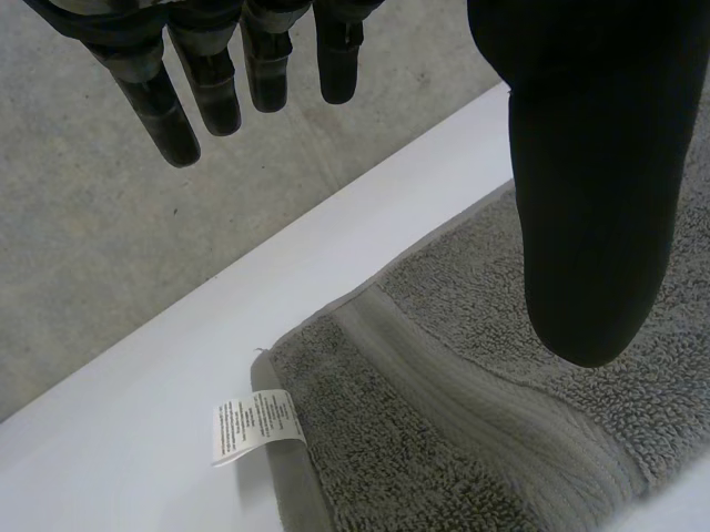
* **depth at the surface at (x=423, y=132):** 69.8 cm
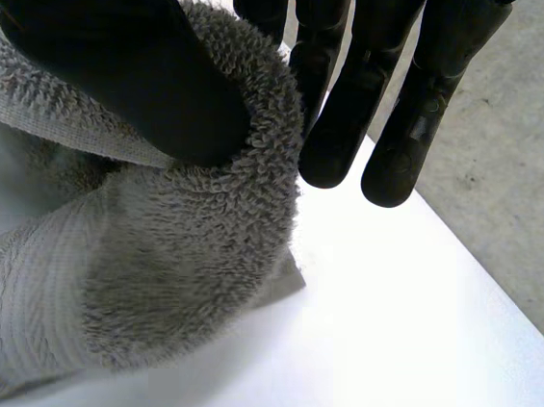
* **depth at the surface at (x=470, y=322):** 47.9 cm
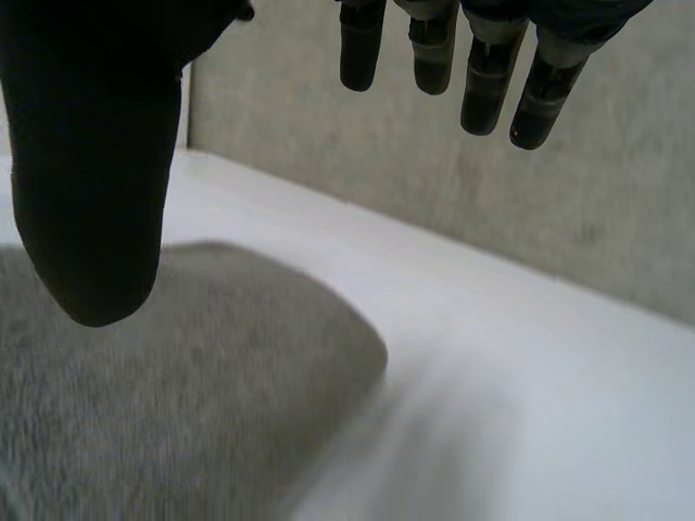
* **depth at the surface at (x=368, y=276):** 51.1 cm
